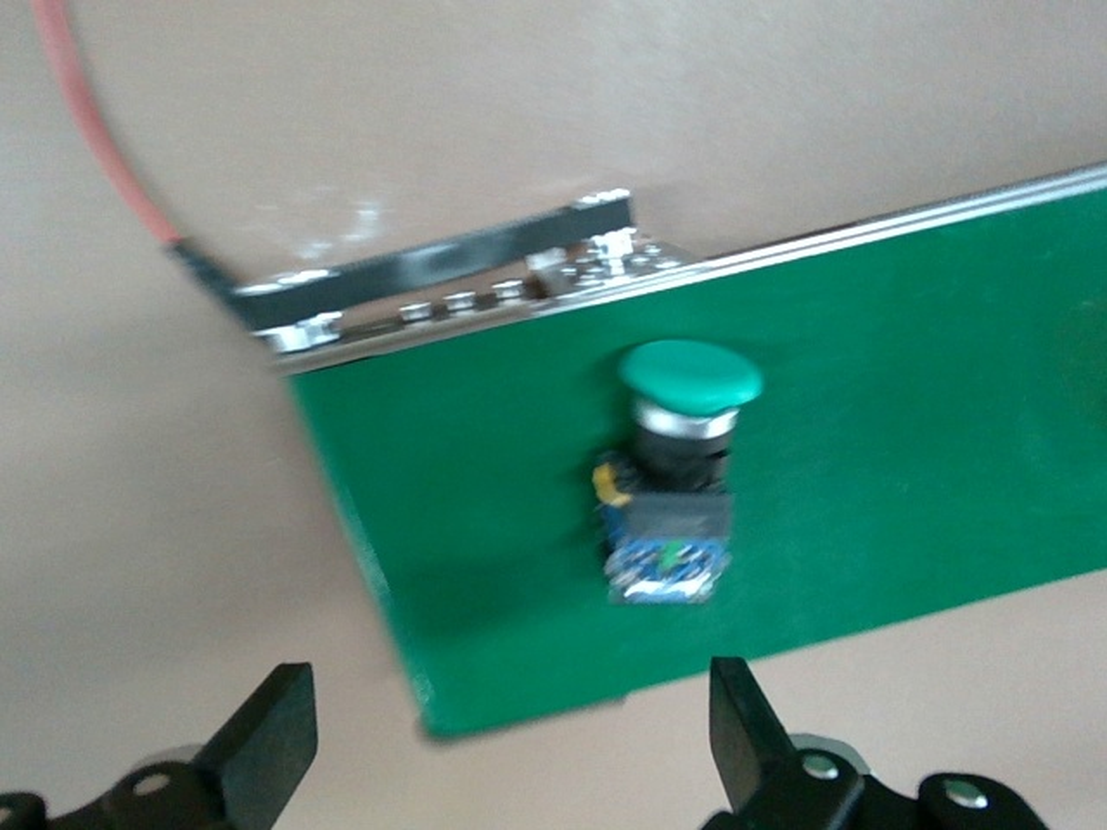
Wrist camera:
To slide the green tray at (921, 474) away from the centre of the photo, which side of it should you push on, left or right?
Left
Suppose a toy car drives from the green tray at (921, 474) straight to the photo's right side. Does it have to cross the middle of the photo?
No
